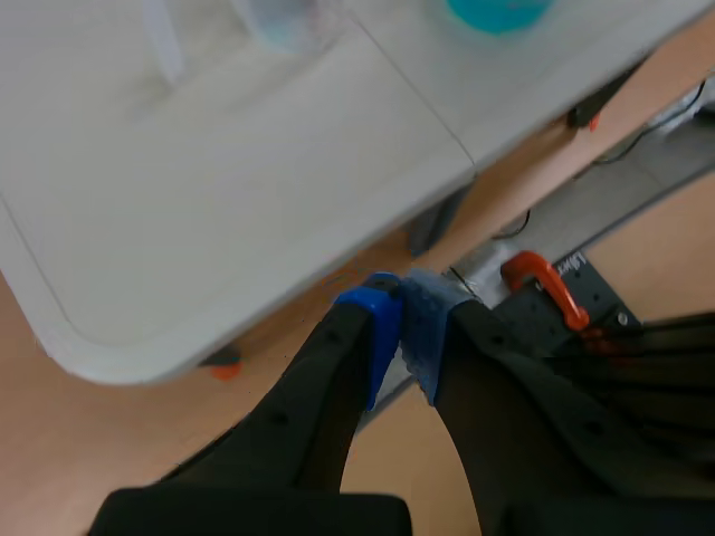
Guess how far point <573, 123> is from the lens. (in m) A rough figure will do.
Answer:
0.50
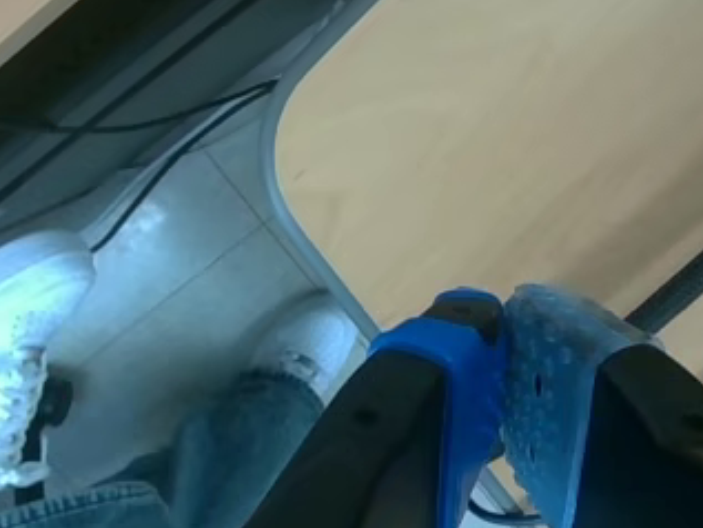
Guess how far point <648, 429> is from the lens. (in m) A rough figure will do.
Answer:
0.09
